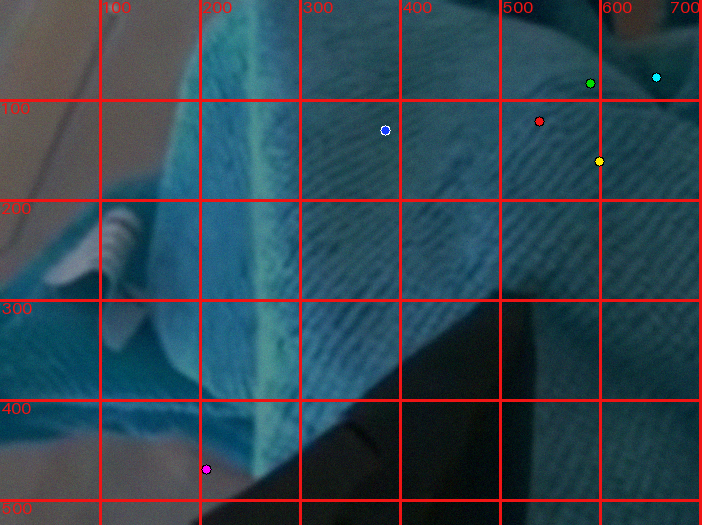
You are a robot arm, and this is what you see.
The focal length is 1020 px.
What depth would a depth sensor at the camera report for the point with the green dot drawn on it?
approximately 14.6cm
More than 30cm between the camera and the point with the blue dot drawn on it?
no
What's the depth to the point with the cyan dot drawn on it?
approximately 17.9cm
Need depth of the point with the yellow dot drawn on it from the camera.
approximately 13.5cm
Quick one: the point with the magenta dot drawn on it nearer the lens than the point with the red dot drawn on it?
no
